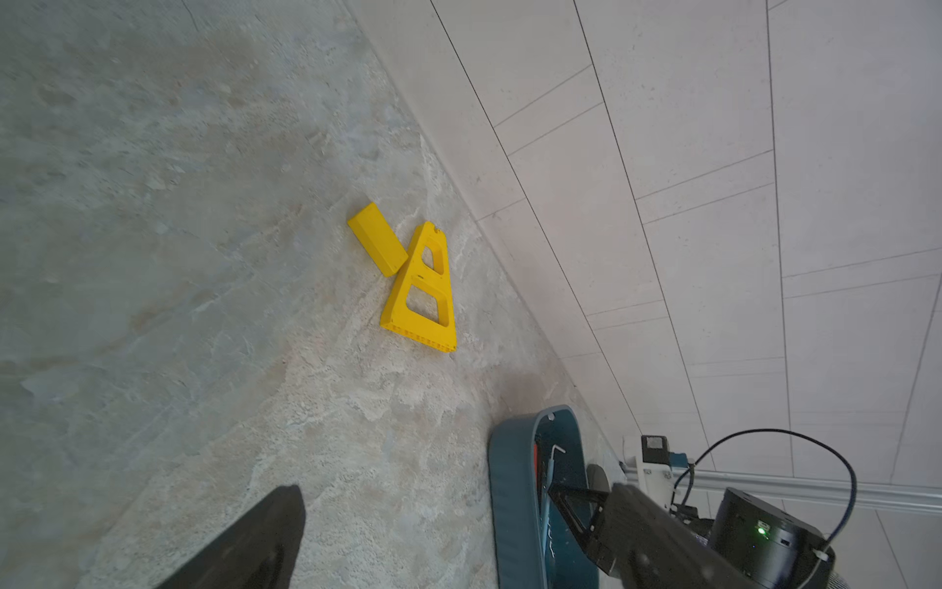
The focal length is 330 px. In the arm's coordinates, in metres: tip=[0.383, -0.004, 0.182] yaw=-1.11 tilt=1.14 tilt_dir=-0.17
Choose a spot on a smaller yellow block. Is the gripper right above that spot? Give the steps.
Smaller yellow block: pixel (368, 224)
Spot straight below the gripper: (228, 468)
Offset right in the image ≈ 0.063 m
Offset up in the image ≈ 0.182 m
Image right, in the arm's axes = (cos(yaw), sin(yaw)) = (cos(-1.11), sin(-1.11)) = (0.445, -0.896)
Image up, in the arm's axes = (-sin(yaw), cos(yaw)) = (0.896, 0.445)
Move = offset right × image right + offset up × image up = 0.063 × (0.445, -0.896) + 0.182 × (0.896, 0.445) = (0.191, 0.025) m
Goal = tip + move = (0.383, -0.004) + (0.191, 0.025) = (0.574, 0.021) m
Distance to move = √(0.191² + 0.025²) = 0.193 m
Lined up (within 0.02 m)? 0.193 ≥ 0.02, so no
